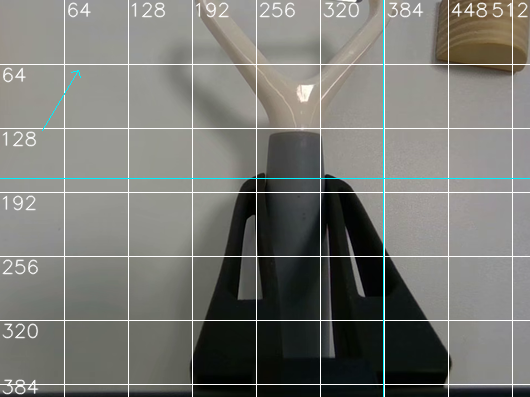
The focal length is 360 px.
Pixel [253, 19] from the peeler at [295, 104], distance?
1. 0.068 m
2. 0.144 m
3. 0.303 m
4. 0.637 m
1
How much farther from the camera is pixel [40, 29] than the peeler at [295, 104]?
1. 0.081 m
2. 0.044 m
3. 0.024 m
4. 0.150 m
2
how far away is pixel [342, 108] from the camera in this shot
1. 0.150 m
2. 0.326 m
1
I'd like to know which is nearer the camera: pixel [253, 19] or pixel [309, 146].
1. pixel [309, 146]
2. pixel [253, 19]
1
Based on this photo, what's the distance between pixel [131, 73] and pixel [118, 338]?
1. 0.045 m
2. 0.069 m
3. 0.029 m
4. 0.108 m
4
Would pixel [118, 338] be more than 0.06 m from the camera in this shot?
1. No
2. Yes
2
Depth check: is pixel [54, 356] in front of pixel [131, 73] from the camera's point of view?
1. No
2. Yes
2
